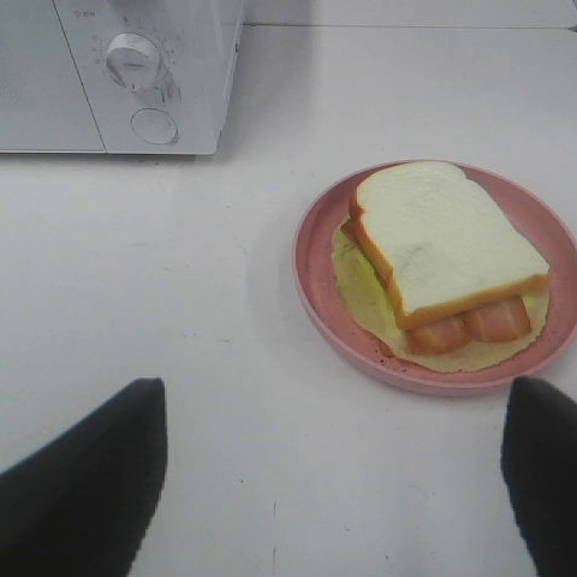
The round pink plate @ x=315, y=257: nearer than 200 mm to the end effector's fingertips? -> no
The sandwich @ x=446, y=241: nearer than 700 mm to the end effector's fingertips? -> yes
